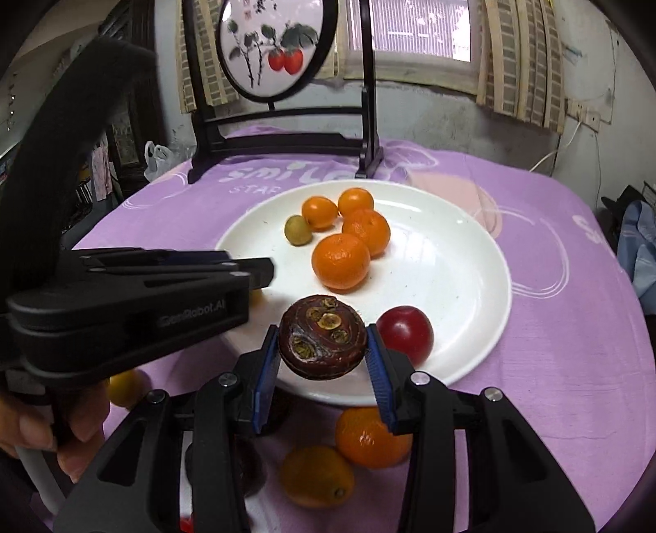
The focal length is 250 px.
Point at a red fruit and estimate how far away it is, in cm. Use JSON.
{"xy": [406, 334], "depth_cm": 13.3}
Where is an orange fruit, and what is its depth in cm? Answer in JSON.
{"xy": [369, 441], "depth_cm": 10.3}
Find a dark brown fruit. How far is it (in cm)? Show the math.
Position in the image: (321, 336)
Edges: (278, 337), (367, 337)
Apparent size = 367 - 278 = 89 px
Physical size ≈ 4.0 cm
Depth = focal length × physical size / apparent size = 250 × 4.0 / 89 = 11.2 cm
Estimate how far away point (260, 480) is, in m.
0.11
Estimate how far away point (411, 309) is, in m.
0.14
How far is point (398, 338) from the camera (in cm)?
13.4
